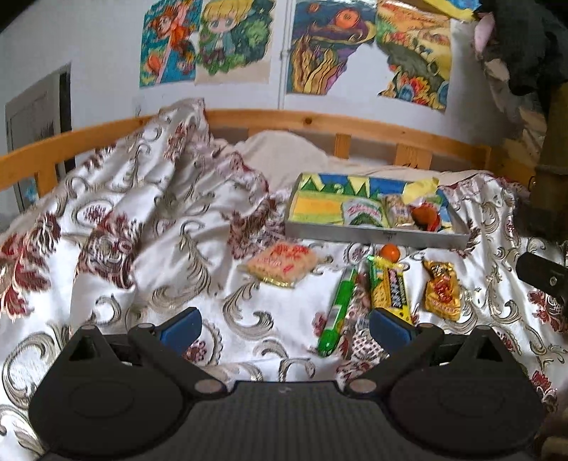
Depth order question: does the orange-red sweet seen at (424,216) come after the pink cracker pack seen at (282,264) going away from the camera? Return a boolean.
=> True
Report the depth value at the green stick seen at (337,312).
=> 28.8 cm
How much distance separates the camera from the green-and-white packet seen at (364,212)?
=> 48.6 cm
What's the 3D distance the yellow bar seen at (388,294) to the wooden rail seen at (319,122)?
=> 57.8 cm
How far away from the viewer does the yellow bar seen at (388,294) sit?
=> 30.3 cm
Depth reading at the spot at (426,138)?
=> 66.5 cm
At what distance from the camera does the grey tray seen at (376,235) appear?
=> 43.7 cm
